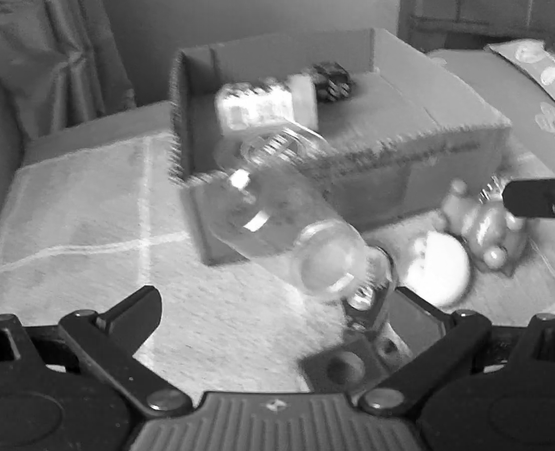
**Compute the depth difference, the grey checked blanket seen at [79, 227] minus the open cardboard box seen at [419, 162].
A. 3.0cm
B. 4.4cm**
B

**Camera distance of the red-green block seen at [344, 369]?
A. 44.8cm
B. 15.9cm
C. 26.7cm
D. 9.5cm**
B

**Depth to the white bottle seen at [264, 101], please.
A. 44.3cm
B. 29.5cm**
B

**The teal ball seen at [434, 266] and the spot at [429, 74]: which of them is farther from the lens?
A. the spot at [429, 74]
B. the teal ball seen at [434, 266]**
A

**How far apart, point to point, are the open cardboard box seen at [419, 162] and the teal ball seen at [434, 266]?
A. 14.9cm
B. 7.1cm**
B

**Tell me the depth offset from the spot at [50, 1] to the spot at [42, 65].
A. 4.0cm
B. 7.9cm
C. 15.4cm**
B

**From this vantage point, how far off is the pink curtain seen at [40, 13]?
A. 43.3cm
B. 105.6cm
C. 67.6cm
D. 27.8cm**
A

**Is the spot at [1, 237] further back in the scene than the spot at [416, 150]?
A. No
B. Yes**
B

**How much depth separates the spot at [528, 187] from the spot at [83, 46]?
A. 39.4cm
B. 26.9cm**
A

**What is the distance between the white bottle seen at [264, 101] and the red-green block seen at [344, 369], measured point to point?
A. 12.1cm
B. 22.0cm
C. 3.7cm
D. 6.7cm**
B

